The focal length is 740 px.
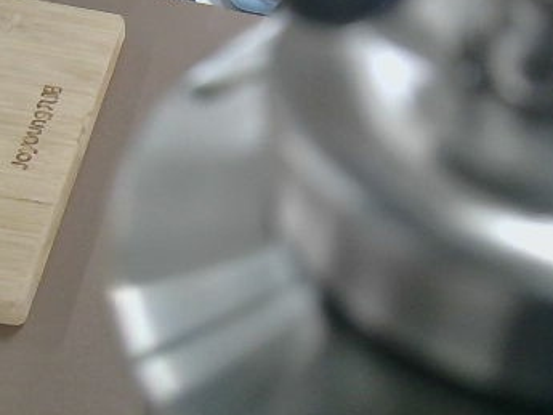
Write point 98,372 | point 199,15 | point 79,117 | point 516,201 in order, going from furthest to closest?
point 199,15
point 79,117
point 98,372
point 516,201

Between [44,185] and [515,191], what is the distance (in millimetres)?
248

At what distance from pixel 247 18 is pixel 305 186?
336 millimetres

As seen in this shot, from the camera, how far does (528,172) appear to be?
9.58 inches

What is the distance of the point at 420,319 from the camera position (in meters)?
0.218

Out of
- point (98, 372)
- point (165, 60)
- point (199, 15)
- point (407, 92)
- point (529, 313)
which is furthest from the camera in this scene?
point (199, 15)

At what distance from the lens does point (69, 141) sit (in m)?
0.416

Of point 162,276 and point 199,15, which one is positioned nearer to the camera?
point 162,276

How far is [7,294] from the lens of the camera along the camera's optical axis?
34.3cm

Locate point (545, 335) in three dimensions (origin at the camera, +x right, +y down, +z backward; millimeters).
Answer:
(79, 37, -209)

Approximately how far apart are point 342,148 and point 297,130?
0.019 meters

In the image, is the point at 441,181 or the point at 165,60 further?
the point at 165,60

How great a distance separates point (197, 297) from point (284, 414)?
5.9 cm

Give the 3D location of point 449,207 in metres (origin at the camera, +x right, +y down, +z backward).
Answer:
(0.055, 0.000, -0.233)

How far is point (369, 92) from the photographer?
10.47 inches

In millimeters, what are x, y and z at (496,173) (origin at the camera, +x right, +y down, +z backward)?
(73, -11, -243)

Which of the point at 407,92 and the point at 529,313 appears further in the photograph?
the point at 407,92

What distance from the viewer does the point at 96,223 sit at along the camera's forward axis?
401 mm

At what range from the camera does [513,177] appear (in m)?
0.242

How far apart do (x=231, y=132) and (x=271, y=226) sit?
0.047 m

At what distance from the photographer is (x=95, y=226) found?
1.309 ft

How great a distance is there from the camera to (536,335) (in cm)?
20.9
